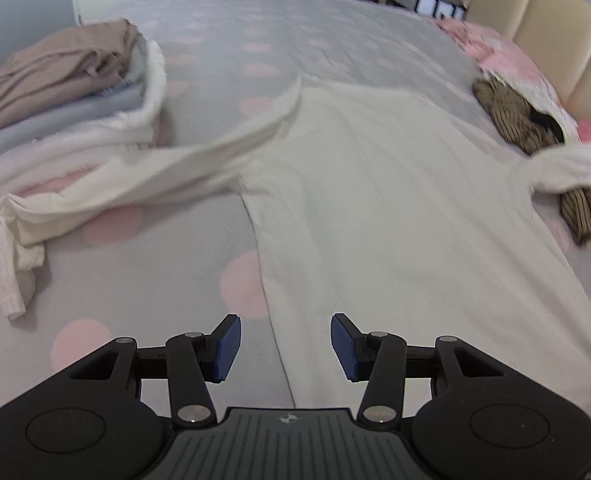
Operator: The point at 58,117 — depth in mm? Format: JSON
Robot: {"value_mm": 234}
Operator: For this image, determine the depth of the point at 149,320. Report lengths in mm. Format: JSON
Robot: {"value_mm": 256}
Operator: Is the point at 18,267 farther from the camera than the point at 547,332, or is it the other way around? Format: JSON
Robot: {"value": "point at 547,332"}
